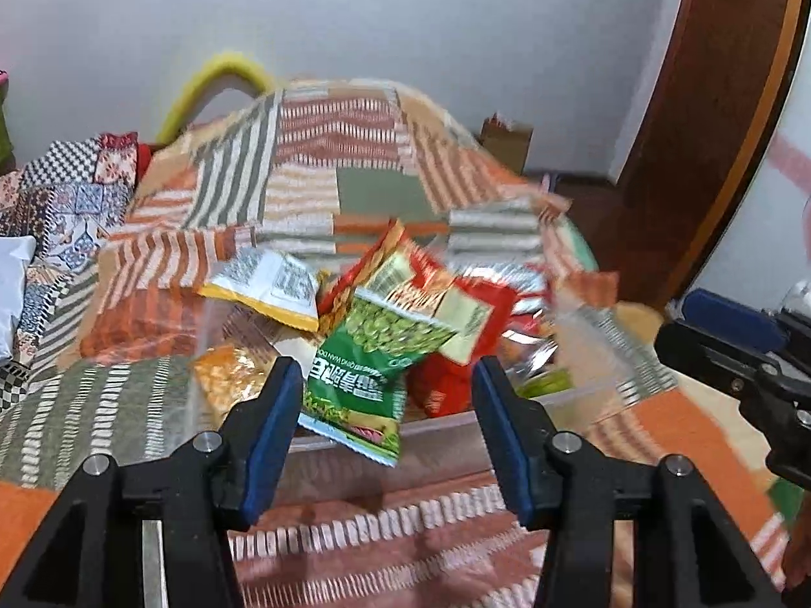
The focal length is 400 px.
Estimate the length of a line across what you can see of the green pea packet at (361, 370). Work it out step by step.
Real size ≈ 4.5 cm
Endpoints: (318, 350), (405, 390)
Apparent size = √((405 − 318)² + (390 − 350)²) = 96 px
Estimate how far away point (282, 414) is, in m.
0.092
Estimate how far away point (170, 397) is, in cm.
23.4
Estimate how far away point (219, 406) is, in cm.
15.8
